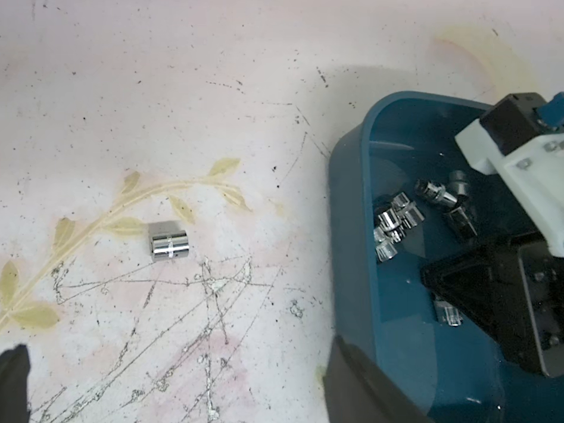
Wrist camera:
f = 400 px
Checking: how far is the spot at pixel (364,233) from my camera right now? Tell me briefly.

Looks like 28.6 cm.

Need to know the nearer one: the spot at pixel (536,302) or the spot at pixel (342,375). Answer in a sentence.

The spot at pixel (342,375) is closer to the camera.

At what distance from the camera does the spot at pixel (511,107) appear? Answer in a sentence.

I'd estimate 28.9 cm.

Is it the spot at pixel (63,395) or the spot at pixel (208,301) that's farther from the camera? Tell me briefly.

the spot at pixel (208,301)

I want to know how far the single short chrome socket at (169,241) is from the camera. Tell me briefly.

Approximately 27.4 cm.

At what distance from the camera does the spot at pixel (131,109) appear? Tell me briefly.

Looks like 28.7 cm.

